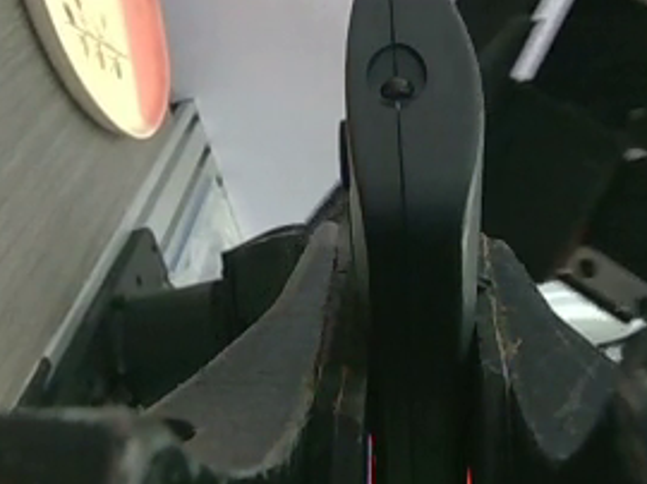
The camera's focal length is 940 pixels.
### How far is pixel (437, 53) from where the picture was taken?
9.7 centimeters

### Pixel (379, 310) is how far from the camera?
9.8 centimeters

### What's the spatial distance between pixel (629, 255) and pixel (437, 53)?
17.7 centimeters

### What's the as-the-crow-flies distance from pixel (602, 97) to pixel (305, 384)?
19.0 centimeters

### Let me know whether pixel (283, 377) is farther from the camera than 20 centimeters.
no

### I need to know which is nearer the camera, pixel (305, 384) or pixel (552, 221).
pixel (305, 384)

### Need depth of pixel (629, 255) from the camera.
25.7 centimeters

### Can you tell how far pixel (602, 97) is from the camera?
25.2 centimeters

